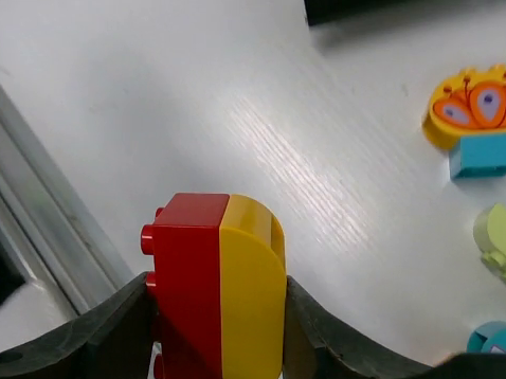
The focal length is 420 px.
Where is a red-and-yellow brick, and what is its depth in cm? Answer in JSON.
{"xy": [215, 298], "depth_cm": 12.3}
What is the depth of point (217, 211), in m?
0.13
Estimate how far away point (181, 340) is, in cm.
13.0
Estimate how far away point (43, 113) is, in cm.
37.1
